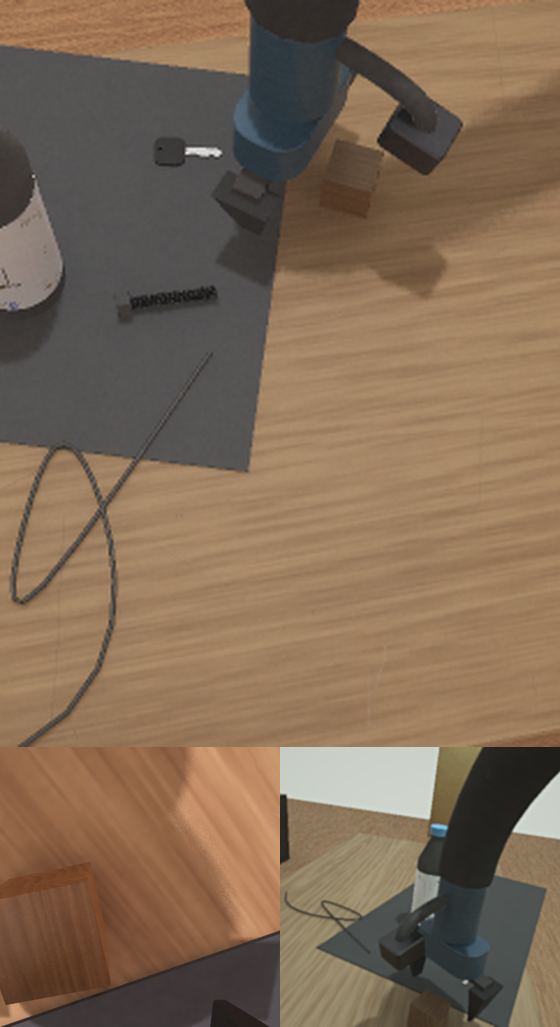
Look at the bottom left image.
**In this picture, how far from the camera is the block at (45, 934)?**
Roughly 7.3 centimetres.

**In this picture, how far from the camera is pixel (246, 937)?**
Roughly 12.3 centimetres.

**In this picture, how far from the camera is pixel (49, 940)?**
Roughly 7.4 centimetres.

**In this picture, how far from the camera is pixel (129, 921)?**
Roughly 11.3 centimetres.

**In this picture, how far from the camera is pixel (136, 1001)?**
Roughly 12.1 centimetres.

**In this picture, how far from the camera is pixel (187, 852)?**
Roughly 10.9 centimetres.

